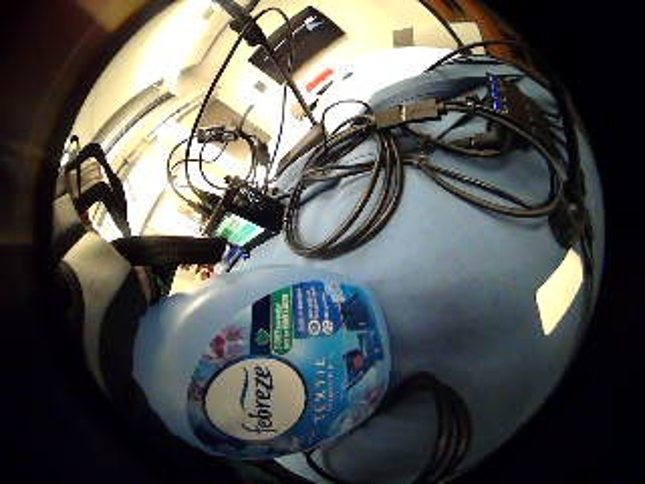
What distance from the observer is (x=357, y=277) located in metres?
0.10

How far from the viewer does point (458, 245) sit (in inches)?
2.58

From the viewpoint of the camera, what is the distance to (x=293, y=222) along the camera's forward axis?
0.615 feet

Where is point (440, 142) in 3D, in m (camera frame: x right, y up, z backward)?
(0.083, 0.067, -0.084)

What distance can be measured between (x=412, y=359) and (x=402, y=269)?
0.05 m

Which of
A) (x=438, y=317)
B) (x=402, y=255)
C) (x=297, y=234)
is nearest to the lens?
(x=438, y=317)

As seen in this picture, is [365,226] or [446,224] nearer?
[446,224]

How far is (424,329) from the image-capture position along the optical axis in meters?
0.06

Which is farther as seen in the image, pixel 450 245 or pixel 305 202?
pixel 305 202

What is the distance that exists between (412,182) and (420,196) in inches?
0.57

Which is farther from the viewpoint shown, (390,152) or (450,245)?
(390,152)

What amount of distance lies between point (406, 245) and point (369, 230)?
0.088ft

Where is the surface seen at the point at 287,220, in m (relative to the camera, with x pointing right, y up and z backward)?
(-0.049, 0.015, -0.181)

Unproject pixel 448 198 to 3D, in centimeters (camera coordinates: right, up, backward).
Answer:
(7.5, 2.1, -7.7)

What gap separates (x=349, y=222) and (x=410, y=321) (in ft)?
0.24

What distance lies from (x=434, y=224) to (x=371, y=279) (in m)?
0.05

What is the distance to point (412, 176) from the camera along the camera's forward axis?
101mm

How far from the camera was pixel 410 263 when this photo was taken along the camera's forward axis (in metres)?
0.08

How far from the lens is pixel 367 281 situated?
0.323 ft

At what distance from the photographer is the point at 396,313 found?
76mm

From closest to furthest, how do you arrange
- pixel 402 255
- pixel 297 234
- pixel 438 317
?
pixel 438 317 < pixel 402 255 < pixel 297 234

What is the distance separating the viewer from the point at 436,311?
62 mm
